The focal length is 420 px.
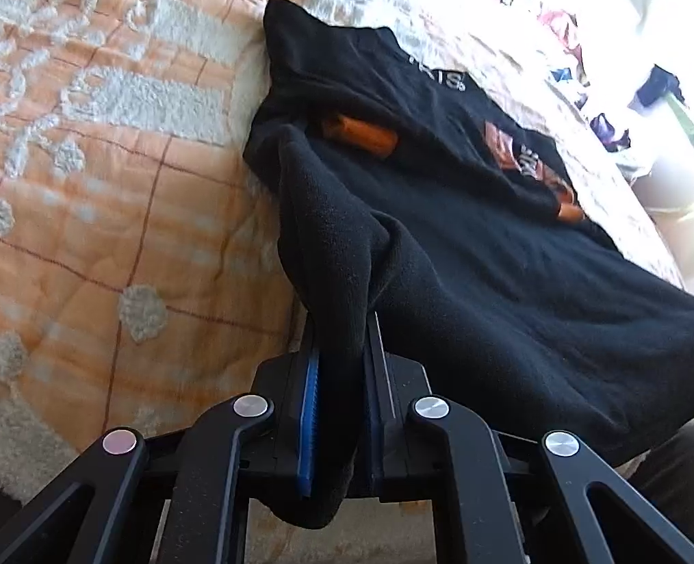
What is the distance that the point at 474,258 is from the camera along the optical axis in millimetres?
271

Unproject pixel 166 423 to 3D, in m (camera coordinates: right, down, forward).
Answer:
(-0.075, 0.062, 0.161)

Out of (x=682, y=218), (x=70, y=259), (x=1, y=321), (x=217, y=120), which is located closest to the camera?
(x=1, y=321)

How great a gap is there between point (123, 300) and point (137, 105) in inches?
5.35

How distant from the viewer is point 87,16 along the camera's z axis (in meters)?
0.236

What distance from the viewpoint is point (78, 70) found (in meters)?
0.212

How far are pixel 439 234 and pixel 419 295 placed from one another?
133 millimetres

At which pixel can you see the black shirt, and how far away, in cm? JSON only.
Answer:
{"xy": [449, 213], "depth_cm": 28.9}

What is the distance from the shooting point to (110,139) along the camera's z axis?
0.618 ft

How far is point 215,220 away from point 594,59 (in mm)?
2081

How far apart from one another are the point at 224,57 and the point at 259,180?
0.137 m

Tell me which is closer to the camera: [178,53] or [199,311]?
[199,311]

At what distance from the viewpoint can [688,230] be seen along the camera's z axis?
1347 mm

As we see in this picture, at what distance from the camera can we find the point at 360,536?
7.82 inches

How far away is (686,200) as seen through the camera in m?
1.403

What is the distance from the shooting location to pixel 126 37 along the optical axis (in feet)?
0.805

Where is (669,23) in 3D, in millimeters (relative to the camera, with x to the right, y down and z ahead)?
(1663, -1220, 1357)

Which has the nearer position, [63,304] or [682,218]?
[63,304]
